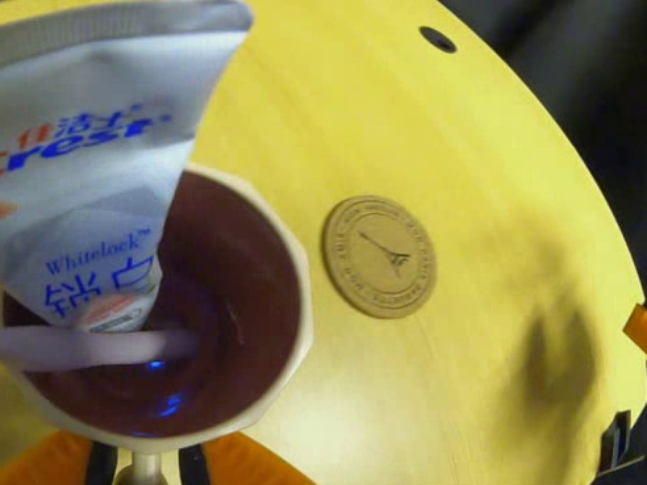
Prompt: What's the distance from my viewpoint to pixel (x=300, y=267)?
Response: 4.1 in.

Prompt: how far away is pixel (x=441, y=406) from the camera in this shot
Response: 10.4 in.

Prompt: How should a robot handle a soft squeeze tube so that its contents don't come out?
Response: Grip it gently, without squeezing.

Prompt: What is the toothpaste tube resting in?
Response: The toothpaste tube is in a cup with a dark reddish-brown interior.

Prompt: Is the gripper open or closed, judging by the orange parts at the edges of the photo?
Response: It appears to be open, with its orange parts spread apart.

Prompt: how far away is pixel (x=234, y=409) from the camera in this shot
Response: 3.8 in.

Prompt: What's the depth to the table at (x=470, y=405)?
Response: 10.7 in.

